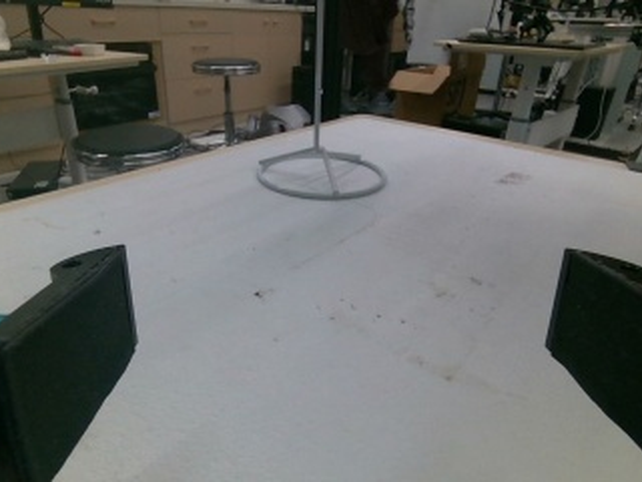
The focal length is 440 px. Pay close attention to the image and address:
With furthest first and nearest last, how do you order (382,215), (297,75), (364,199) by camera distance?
(297,75)
(364,199)
(382,215)

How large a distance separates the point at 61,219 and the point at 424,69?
7.406 feet

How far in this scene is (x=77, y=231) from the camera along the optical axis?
0.332m

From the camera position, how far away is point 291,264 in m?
0.307

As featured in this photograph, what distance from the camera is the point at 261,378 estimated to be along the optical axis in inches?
8.31

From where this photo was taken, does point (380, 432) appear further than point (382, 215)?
No

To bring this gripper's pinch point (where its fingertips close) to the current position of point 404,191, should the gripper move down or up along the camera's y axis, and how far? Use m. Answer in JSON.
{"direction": "up", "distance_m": 0.057}

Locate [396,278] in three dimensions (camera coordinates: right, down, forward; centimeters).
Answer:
(5.0, 2.5, 29.9)

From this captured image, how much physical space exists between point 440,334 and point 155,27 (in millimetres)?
2826

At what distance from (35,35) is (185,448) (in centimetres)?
205.8

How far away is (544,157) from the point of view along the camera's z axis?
1.888 feet

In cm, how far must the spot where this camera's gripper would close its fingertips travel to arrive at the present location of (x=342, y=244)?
22.4

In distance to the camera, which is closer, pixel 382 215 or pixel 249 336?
pixel 249 336

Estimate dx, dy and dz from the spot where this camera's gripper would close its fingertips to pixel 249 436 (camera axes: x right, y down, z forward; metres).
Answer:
(-0.033, 0.075, 0.068)

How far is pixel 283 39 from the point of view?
10.551 ft

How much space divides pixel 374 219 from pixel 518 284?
12.7 cm

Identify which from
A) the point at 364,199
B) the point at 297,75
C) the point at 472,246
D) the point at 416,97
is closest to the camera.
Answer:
the point at 472,246

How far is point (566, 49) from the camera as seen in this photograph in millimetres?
1742

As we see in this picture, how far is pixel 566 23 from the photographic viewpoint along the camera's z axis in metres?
1.801

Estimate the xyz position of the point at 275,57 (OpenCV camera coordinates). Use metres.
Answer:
(-0.339, -1.368, 3.225)

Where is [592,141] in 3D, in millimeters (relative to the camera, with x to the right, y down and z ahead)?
(1794, -657, 2965)

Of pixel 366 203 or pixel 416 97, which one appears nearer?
pixel 366 203

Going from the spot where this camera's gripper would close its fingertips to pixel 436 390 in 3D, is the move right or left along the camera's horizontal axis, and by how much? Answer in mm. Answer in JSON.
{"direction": "right", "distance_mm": 52}

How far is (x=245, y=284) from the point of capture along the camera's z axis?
28.2cm

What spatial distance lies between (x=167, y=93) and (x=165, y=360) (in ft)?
9.352

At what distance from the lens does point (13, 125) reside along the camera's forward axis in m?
1.653

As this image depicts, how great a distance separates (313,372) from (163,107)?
9.436 ft
